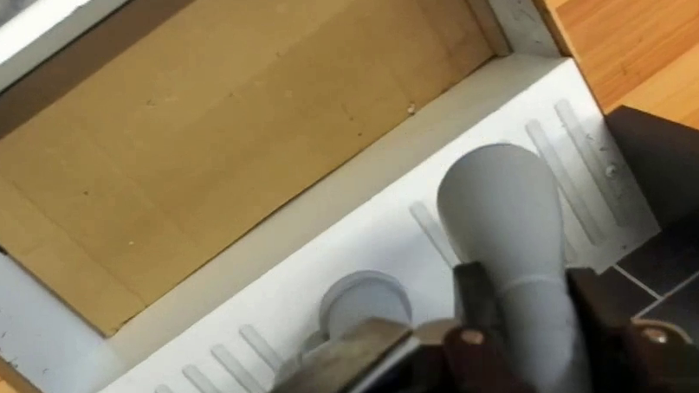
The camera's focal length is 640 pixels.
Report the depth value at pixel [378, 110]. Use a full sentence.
Seen from the camera, pixel [378, 110] lies at a depth of 17.0 inches.
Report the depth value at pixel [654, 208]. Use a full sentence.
Seen from the camera, pixel [654, 208] lies at a depth of 13.3 inches.
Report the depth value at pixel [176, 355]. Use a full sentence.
Seen from the camera, pixel [176, 355] lies at a depth of 14.1 inches.
